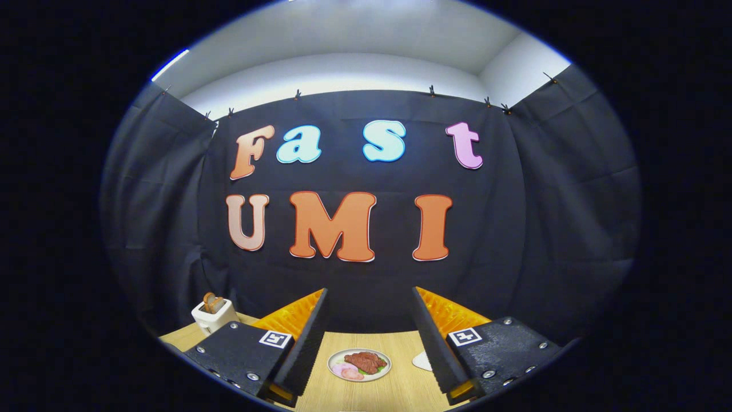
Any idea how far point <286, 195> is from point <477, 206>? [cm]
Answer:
about 85.9cm
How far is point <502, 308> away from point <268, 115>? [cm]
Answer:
about 181.5cm
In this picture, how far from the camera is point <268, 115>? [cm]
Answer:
about 80.8cm
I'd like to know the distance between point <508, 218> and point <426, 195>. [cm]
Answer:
about 45.6cm
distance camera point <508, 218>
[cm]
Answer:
about 73.4cm
